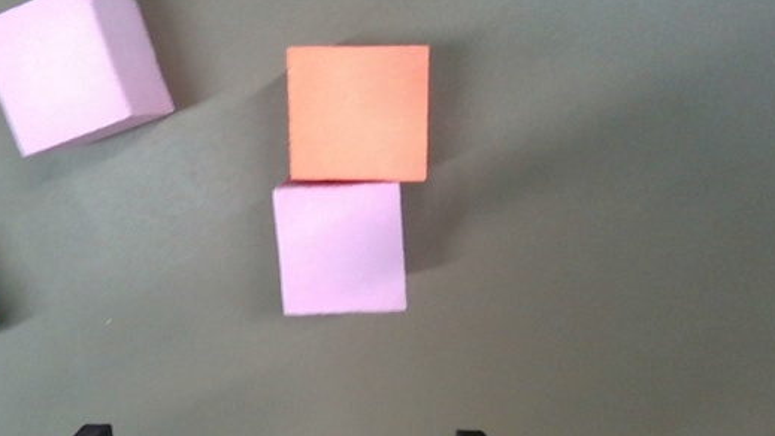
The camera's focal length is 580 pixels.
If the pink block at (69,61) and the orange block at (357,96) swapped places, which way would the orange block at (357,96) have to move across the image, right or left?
Left
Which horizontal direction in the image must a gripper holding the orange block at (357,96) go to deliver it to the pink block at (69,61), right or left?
Left
